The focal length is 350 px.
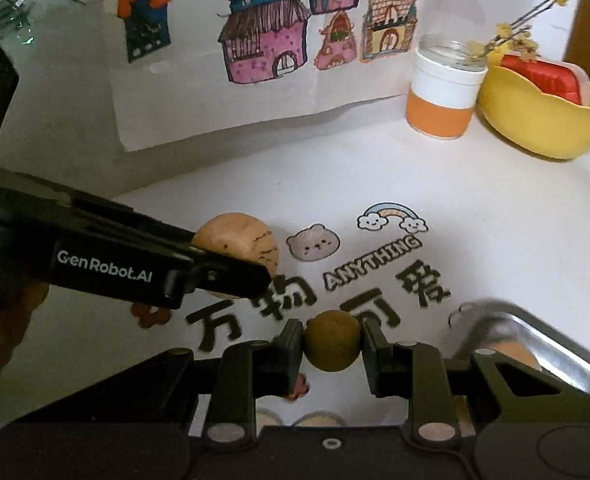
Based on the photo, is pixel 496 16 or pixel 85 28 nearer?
pixel 85 28

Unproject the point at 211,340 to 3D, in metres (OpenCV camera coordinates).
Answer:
(-0.053, 0.062, 0.216)

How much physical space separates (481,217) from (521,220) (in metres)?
0.046

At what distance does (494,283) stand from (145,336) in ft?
0.828

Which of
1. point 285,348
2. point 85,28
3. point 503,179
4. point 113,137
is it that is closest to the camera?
point 285,348

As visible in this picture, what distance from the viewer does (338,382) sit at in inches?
7.71

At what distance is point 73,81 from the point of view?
0.229m

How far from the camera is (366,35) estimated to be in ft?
1.027

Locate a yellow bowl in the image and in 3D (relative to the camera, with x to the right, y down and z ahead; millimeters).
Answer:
[545,123], at (274, -132, 313)

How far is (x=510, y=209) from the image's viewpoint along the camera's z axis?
302mm

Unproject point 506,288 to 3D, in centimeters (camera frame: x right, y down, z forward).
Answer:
(16.0, 3.7, 23.8)

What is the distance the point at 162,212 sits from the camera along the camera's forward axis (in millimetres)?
295

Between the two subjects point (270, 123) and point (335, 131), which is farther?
point (335, 131)

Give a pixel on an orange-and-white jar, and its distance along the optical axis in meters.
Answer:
[444, 94], 0.341 meters

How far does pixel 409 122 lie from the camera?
400 millimetres

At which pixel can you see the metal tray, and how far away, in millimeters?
(569, 344), 183 millimeters

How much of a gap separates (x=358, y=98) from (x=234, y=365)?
34.9 centimetres

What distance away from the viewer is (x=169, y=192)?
0.313 m

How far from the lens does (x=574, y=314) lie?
215 mm

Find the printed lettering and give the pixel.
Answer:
[335, 280]

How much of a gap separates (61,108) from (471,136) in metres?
0.442

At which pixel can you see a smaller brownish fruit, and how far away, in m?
[333, 343], 0.128 m
